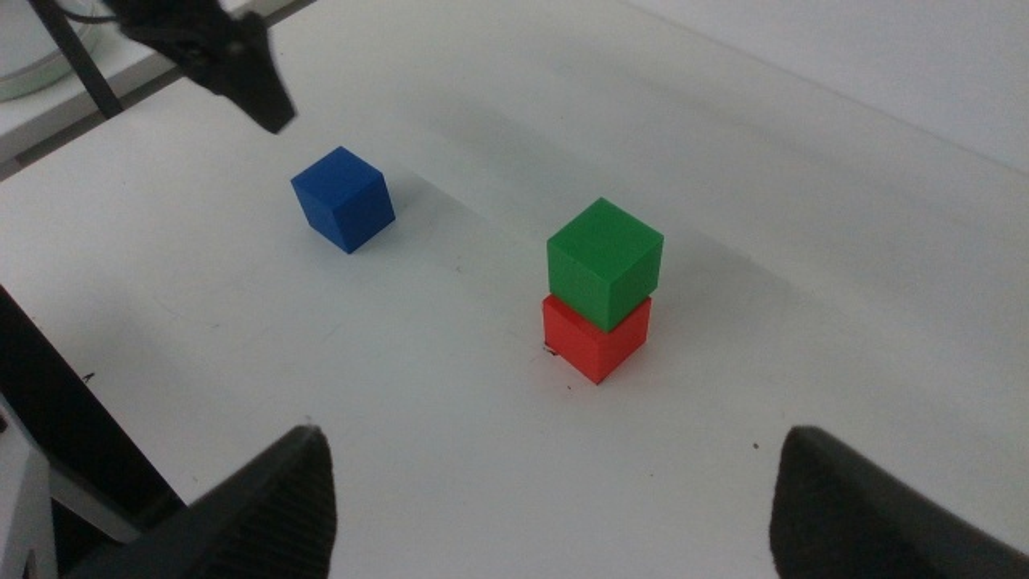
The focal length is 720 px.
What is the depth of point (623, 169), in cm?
61.1
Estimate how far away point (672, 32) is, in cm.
72.7
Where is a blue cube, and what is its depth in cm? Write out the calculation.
Position in the image: (341, 185)
Opposite edges: (319, 161), (372, 237)
Apparent size = √((372 − 319)² + (237 − 161)²) = 93 px
Real size ≈ 6.9 cm
Distance from the camera = focal length × real size ÷ apparent size = 720 × 6.9 ÷ 93 = 53.4 cm
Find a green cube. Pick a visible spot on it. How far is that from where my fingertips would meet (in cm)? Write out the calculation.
Where the fingertips would meet: pixel (548, 489), depth ≈ 11.9 cm
Green cube: pixel (605, 248), depth ≈ 41.4 cm
Forward = object depth − fingertip depth = 41.4 − 11.9 = 29.5 cm
Right of the fingertips ≈ 5.1 cm
Down from the fingertips ≈ -5.8 cm
Total distance = √(forward² + right² + down²) = √(29.5² + 5.1² + (-5.8)²) = 30.5 cm
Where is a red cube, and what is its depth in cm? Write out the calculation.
Position in the image: (595, 351)
Opposite edges: (546, 338), (644, 341)
Apparent size = √((644 − 546)² + (341 − 338)²) = 98 px
Real size ≈ 6.5 cm
Distance from the camera = focal length × real size ÷ apparent size = 720 × 6.5 ÷ 98 = 47.8 cm
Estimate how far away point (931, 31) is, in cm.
56.0
